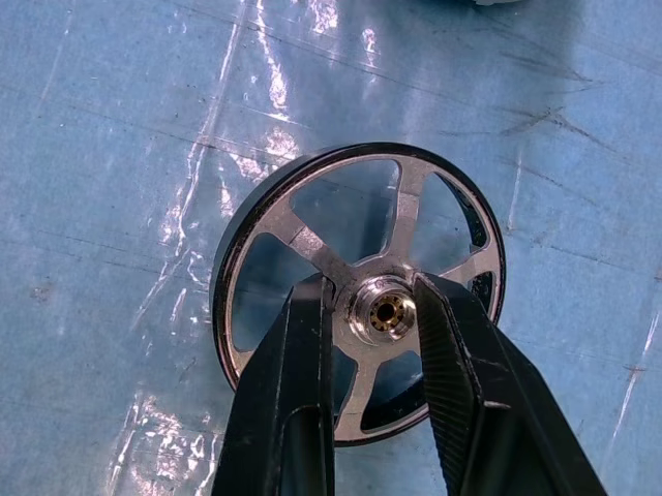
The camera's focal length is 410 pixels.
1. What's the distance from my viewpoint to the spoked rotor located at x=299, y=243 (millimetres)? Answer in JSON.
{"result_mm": 95}
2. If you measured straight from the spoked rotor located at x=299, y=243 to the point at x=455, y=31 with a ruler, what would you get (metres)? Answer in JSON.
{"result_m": 0.095}
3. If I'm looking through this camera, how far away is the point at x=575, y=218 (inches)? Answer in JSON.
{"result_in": 5.7}
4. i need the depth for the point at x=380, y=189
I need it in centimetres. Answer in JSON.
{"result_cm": 12.8}
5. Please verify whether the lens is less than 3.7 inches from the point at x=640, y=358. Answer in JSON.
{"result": false}
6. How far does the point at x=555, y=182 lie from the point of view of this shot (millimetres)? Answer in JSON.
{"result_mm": 144}
